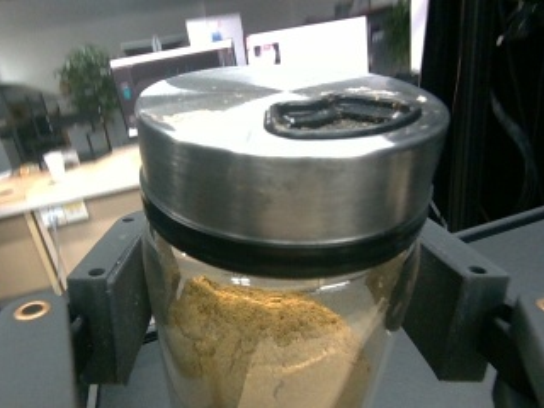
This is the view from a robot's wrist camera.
* **estimated depth of the surface at 293,361:** 0.07 m
* **estimated depth of the surface at 165,199:** 0.07 m
* **estimated depth of the surface at 473,150:** 1.29 m
